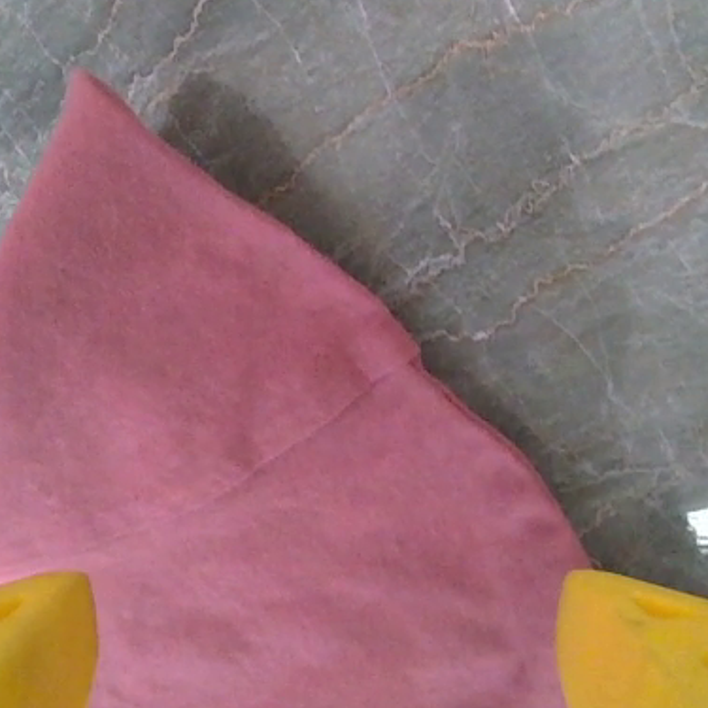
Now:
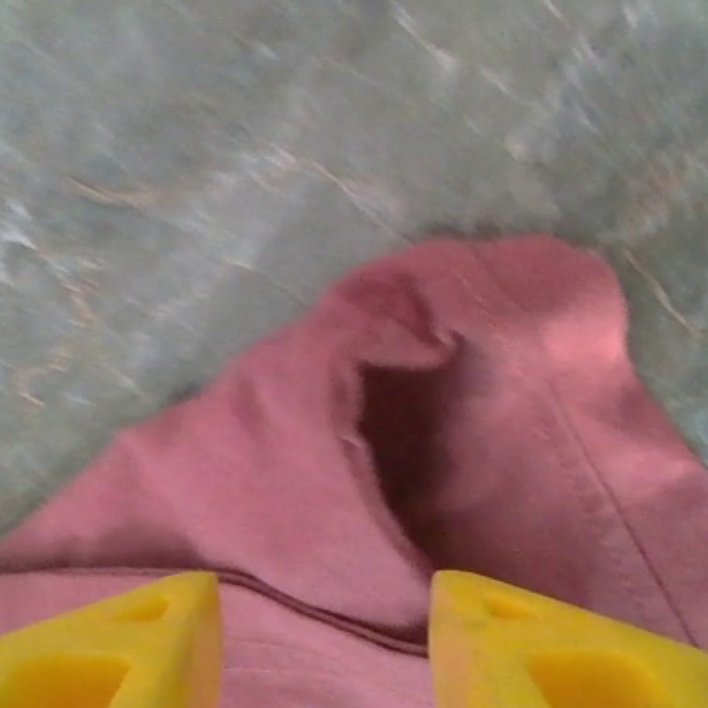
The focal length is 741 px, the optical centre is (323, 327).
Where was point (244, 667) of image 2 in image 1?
out of view
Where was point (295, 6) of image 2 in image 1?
[633, 448]
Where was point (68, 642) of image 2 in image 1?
on the gripper
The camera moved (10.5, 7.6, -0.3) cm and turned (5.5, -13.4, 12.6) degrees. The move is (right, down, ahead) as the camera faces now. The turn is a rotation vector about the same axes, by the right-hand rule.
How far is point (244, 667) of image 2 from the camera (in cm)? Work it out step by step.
In image 1: out of view, so can't triangulate
Depth by eye ≈ 15.8 cm
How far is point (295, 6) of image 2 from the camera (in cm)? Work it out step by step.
In image 1: (633, 448)
Lens distortion: small
Without the rotation = (633, 448) rotated by (-5.5, 13.4, -12.6) degrees = (903, 441)
Disparity in x = 903 - 295 = 608 px
Pixels from centre = 903 - 323 = 580 px
Depth = (focal length * move right - pixels from centre * move ahead) / disparity = (741 * 10.5 - 580 * (-0.3)) / 608 = (7780.5 - (-174)) / 608 = 7954.5 / 608 = 13.1 cm
